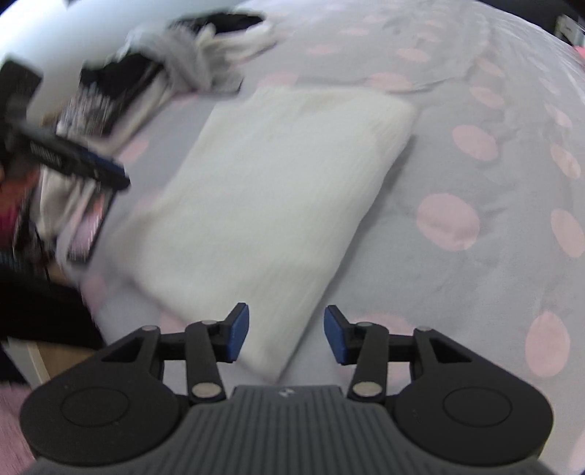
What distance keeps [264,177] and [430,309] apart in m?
0.205

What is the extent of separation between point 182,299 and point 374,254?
0.191 meters

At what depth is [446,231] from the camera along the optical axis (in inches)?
9.36

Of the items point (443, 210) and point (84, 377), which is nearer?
point (84, 377)

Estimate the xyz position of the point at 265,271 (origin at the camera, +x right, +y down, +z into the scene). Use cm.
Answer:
(-2.0, 2.2, 23.8)

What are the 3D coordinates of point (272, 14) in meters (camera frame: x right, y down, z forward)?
(-0.049, -0.757, 0.654)

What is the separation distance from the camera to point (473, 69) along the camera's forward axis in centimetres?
35.9

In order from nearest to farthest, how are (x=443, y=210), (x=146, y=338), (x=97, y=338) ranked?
(x=146, y=338) < (x=443, y=210) < (x=97, y=338)

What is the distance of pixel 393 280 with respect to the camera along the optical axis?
229 millimetres

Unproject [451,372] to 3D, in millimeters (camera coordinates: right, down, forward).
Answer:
(43, 33, 57)

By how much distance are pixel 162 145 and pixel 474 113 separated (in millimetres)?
505

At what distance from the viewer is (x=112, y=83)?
37.0 cm

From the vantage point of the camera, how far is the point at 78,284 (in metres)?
0.329

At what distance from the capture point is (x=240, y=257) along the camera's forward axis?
0.250 m

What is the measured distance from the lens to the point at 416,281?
0.225 metres

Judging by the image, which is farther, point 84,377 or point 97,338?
point 97,338

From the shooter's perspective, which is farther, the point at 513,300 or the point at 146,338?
the point at 513,300

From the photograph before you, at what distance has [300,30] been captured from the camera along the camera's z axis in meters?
0.530

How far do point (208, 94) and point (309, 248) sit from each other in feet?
1.216

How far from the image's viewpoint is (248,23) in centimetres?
53.3

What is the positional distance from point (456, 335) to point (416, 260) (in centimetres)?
7.9

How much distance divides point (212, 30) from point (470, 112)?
23.14 inches

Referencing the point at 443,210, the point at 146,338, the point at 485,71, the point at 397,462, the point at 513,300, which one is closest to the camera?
the point at 397,462
